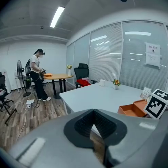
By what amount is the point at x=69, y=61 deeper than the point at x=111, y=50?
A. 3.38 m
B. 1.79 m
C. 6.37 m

B

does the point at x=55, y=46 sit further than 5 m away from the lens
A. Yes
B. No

B

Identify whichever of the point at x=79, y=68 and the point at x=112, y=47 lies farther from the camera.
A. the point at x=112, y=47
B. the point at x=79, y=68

B

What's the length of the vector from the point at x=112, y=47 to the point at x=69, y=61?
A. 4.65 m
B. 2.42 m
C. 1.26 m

B

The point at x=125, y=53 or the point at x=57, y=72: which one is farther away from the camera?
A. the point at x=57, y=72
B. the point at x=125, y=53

A

